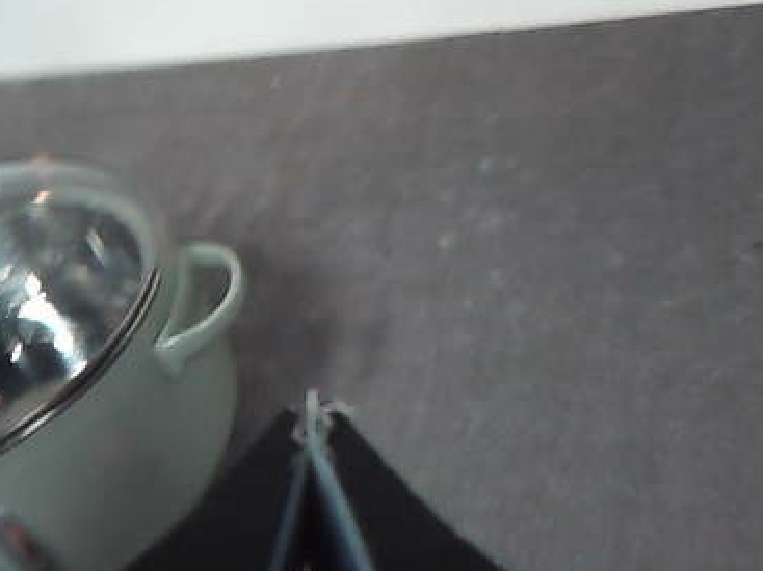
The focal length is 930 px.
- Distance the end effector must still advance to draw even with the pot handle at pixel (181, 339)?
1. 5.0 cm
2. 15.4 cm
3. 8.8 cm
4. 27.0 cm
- 4.
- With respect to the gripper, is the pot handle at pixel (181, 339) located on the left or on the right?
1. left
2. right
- 1.
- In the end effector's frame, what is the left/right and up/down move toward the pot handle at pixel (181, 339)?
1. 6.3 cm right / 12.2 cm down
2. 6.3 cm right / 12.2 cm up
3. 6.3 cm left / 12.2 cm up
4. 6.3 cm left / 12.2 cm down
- 4.
